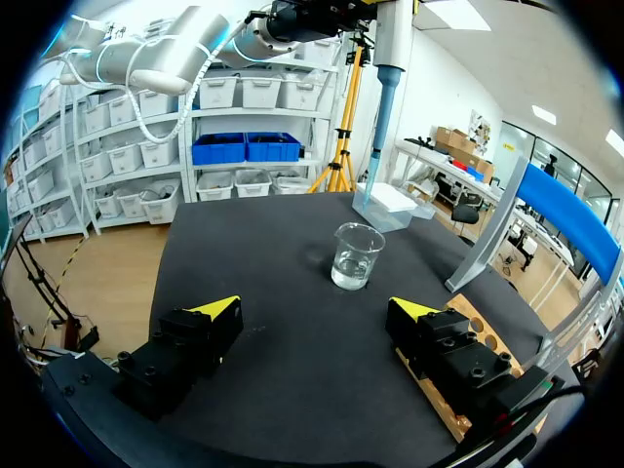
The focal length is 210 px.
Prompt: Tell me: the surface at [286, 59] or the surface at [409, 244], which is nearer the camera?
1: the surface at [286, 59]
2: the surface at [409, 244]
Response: 2: the surface at [409, 244]

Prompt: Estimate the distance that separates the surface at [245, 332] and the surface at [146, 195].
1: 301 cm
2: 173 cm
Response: 2: 173 cm

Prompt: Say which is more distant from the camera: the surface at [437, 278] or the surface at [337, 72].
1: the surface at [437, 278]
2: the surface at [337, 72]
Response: 2: the surface at [337, 72]

